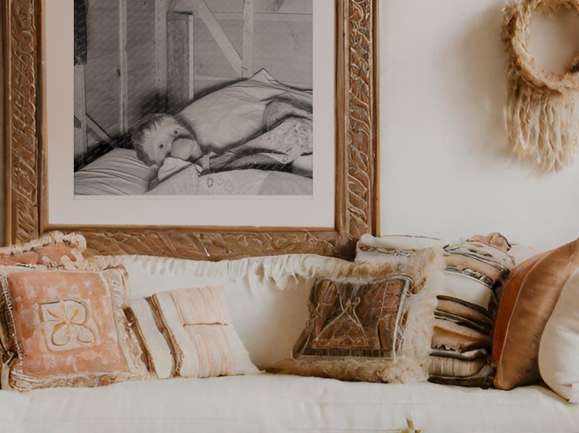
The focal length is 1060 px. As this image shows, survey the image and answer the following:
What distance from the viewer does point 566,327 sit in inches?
117

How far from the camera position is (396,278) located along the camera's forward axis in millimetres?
3260

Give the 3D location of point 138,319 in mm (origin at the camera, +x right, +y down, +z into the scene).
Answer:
(-470, 322, 3313)

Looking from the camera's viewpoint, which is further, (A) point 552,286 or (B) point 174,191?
(B) point 174,191

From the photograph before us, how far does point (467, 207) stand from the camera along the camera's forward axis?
371cm

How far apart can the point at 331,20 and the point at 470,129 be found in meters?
0.61

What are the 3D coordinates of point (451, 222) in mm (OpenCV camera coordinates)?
(567, 21, 3708)

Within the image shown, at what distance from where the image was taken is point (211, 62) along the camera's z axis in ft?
12.2

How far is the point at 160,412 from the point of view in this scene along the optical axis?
2.86m

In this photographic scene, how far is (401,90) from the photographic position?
12.2 ft

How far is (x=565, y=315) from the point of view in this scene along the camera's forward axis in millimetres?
3002

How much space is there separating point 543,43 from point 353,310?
121 cm

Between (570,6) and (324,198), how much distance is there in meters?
1.06

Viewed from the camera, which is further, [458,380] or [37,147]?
[37,147]

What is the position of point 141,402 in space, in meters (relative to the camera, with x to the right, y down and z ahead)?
(-0.40, 0.51, 2.89)

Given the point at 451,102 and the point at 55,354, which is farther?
the point at 451,102

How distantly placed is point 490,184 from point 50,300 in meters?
1.55

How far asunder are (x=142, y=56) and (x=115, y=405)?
4.46ft

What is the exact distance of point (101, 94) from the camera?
147 inches

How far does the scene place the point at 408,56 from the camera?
3.73m

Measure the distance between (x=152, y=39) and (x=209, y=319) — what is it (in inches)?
40.8
